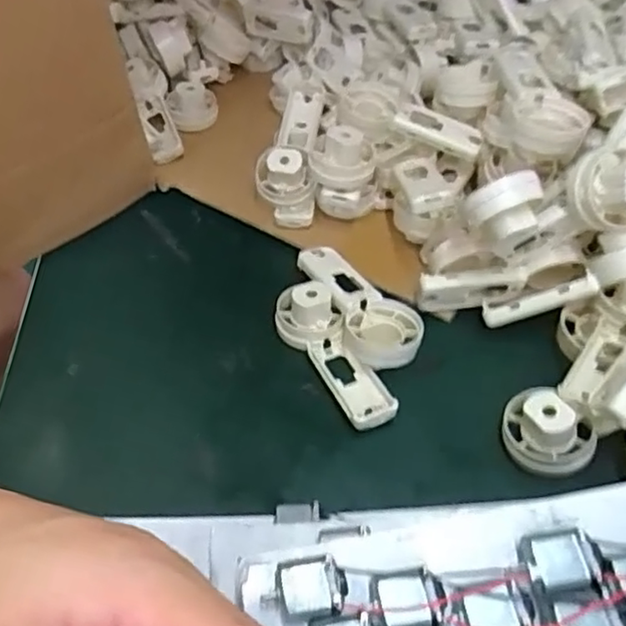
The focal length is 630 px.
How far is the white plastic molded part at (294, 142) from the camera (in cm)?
42.3
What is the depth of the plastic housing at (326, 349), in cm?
33.5
